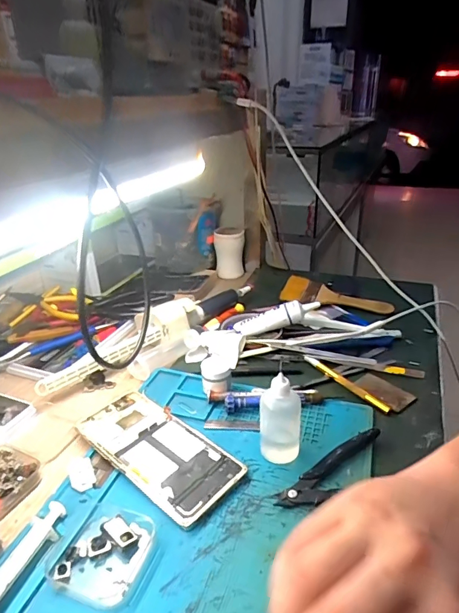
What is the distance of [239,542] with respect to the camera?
31.5cm

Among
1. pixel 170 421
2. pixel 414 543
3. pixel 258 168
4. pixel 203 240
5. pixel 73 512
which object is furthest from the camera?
pixel 203 240

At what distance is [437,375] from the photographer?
1.592 ft

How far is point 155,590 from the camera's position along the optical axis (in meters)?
0.287

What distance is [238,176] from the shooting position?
2.404ft

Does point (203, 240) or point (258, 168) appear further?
point (203, 240)

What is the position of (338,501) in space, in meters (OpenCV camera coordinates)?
(0.058, 0.103, 0.226)

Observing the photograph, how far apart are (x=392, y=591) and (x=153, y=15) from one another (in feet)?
1.727

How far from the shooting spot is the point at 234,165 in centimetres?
69.6

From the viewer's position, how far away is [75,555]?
0.306m

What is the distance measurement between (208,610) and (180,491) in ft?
0.292

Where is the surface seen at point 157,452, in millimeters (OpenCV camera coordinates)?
(-64, 131, 383)

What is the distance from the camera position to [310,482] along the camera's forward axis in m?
0.357

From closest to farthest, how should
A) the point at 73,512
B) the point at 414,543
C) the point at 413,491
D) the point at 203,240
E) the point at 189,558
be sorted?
the point at 414,543 → the point at 413,491 → the point at 189,558 → the point at 73,512 → the point at 203,240

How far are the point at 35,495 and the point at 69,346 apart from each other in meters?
0.237

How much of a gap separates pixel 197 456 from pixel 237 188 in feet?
1.686

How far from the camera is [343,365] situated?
1.647ft

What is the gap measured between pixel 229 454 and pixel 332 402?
0.128 metres

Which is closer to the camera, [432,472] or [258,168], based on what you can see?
[432,472]

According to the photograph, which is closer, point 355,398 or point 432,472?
point 432,472

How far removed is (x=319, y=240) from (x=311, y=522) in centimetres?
124.1

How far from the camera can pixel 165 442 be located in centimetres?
39.5

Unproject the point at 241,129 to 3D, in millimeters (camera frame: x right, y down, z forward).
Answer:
(18, -258, 625)
